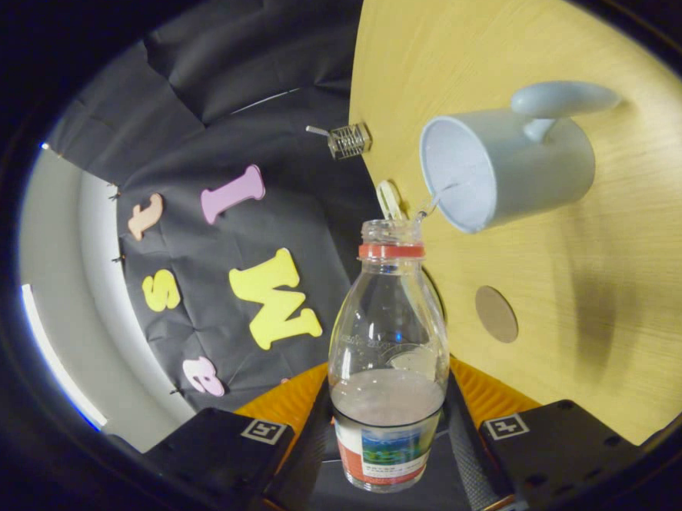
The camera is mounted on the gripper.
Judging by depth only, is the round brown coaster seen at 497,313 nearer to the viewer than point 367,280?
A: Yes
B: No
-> B
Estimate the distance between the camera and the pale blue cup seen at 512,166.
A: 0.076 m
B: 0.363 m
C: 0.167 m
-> A
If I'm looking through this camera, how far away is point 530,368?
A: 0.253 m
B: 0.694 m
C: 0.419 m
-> A
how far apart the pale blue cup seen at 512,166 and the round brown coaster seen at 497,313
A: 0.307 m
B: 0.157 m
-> A
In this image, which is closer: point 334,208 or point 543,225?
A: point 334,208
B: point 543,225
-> B
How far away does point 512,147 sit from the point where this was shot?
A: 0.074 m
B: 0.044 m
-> A
